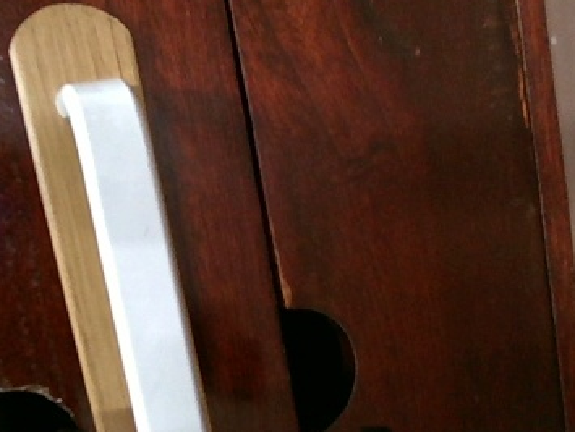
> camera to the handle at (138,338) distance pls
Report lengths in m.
Around 0.131 m.
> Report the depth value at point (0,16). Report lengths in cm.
Around 14.4 cm.
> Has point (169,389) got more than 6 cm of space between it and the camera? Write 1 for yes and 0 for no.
1
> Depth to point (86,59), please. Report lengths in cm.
Around 14.7 cm.
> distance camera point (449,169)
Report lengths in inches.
Around 7.7 in.
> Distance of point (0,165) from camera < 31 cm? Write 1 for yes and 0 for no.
1
